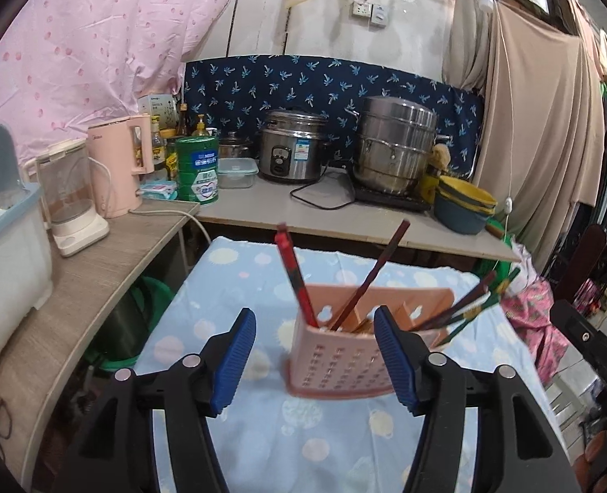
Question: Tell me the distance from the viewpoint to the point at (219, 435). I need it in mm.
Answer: Approx. 212 millimetres.

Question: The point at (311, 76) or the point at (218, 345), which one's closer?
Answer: The point at (218, 345).

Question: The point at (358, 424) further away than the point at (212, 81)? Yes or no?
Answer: No.

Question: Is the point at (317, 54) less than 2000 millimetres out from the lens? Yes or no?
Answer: Yes.

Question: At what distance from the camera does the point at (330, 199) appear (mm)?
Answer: Approx. 804 millimetres.

